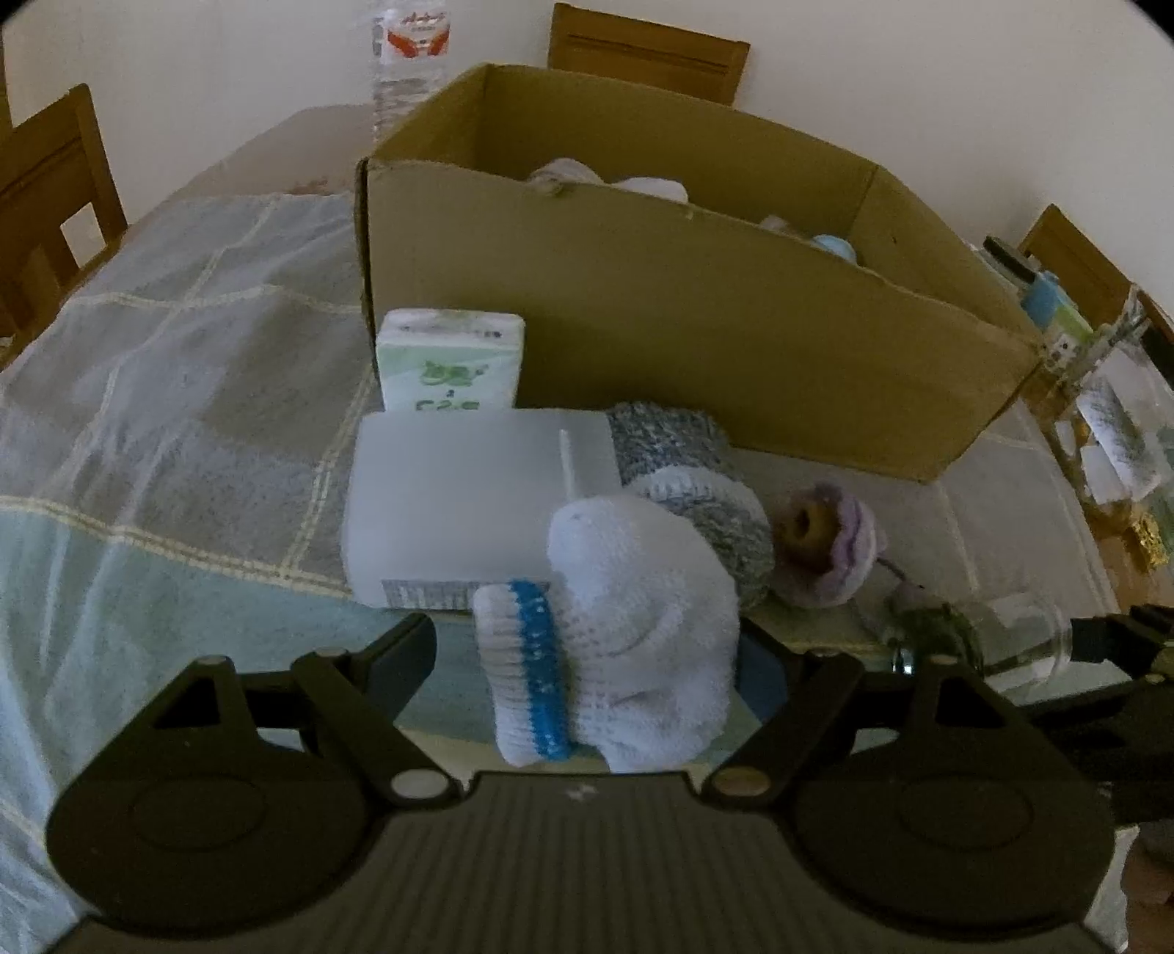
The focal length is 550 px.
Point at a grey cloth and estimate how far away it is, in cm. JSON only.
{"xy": [679, 445], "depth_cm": 17.7}
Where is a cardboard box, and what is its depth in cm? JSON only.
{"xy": [882, 365], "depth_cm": 18.6}
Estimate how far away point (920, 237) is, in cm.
25.9
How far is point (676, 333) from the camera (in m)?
0.183
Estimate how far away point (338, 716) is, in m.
0.073
